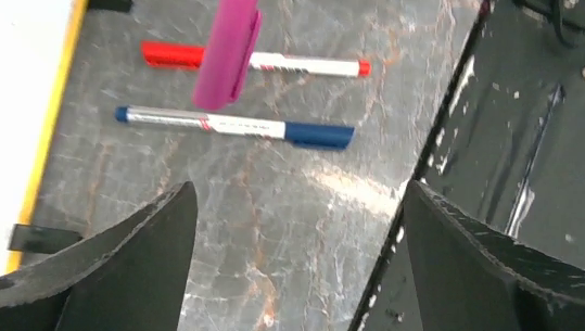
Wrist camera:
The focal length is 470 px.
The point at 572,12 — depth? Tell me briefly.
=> Estimated at 0.306 m.
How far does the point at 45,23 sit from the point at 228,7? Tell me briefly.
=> ~0.179 m
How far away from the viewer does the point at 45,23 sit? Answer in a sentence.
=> It's 0.260 m away.
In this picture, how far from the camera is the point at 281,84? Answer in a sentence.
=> I'd say 0.295 m.
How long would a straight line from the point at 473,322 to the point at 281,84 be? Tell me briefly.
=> About 0.225 m.
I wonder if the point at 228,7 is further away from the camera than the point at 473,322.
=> Yes.
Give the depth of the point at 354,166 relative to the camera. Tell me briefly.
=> Somewhere near 0.288 m.
